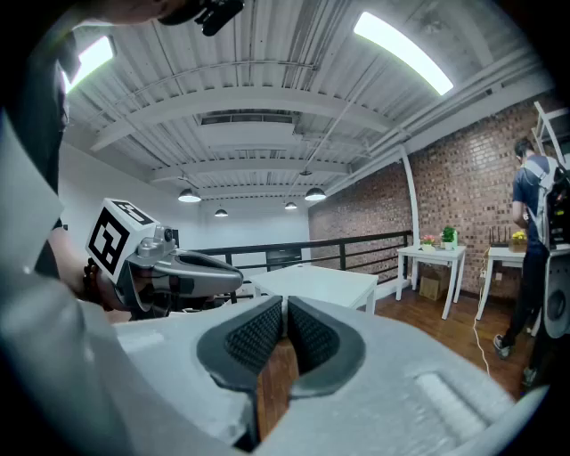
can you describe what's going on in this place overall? it's a bright indoor space with a white corrugated ceiling, a brick wall and a wooden floor. there are white tables around, and a person wearing a backpack-like rig stands on the right. a gripper fills the foreground, and another handheld device with a black and white marker cube is on the left.
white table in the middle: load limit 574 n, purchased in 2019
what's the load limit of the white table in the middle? 574 n
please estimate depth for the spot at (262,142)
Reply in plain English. 2.12 meters from the camera.
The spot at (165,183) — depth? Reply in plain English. I'd estimate 3.23 meters.
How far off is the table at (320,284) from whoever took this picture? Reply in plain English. 0.84 meters from the camera.
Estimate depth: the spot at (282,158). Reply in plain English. Looks like 3.26 meters.
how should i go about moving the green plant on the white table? hold it by its base or pot and keep it upright so the leaves don't get crushed.
